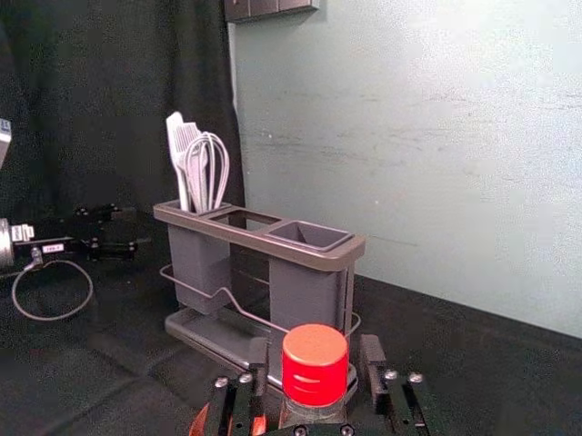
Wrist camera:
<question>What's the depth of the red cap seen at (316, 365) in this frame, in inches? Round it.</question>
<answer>6 inches</answer>
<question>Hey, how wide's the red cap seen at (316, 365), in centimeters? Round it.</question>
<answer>3 centimeters</answer>
